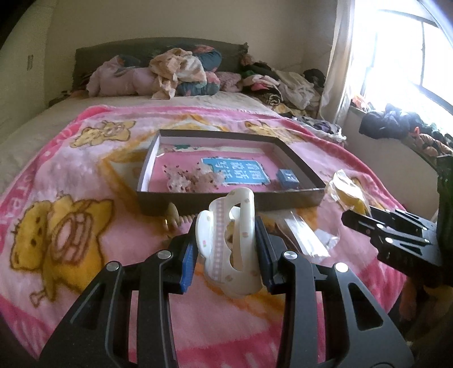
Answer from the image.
What's the pearly clip's width? No need to be exact. Answer in a sentence.
I'd put it at 3 cm.
So how far away from us is the pearly clip in this picture? No need to be exact. Answer in a sentence.
It's 10 cm away.
Please determine how far apart the blue card located at [239, 171] and the pearly clip located at [224, 229] are. No need to be exact. Tell me briefly.
Around 23 cm.
